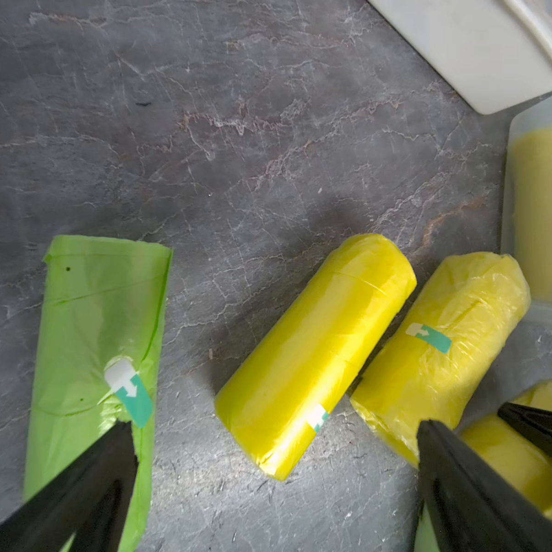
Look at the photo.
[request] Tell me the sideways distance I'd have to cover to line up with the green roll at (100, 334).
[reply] From here, 6.7 centimeters left.
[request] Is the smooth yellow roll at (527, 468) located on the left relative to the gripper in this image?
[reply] no
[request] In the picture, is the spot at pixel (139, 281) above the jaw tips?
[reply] Yes.
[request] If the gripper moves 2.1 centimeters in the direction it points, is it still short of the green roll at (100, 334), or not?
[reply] yes
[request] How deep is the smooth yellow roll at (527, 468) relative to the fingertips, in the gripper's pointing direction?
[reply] 5.7 centimeters forward.
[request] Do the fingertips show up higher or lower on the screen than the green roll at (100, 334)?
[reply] The fingertips are lower in the 2D image.
